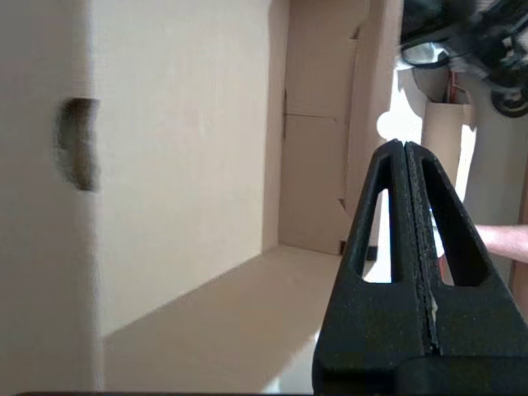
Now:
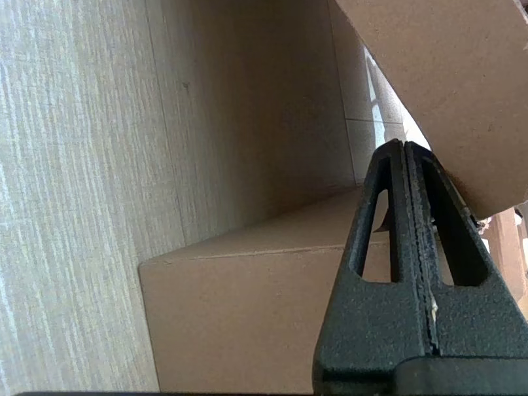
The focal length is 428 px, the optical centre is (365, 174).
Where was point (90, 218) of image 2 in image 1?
out of view
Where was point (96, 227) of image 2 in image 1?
out of view
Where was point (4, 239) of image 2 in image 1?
out of view
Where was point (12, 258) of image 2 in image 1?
out of view
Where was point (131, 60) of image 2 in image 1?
out of view
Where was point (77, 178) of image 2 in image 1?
out of view
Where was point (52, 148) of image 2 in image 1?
out of view
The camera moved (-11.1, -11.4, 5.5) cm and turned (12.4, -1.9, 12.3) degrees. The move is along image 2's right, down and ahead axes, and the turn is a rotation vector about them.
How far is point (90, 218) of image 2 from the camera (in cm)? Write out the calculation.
In image 1: out of view, so can't triangulate
Depth by eye ~ 14.4 cm
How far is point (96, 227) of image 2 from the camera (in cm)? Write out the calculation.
In image 1: out of view, so can't triangulate
Depth by eye ~ 14.5 cm
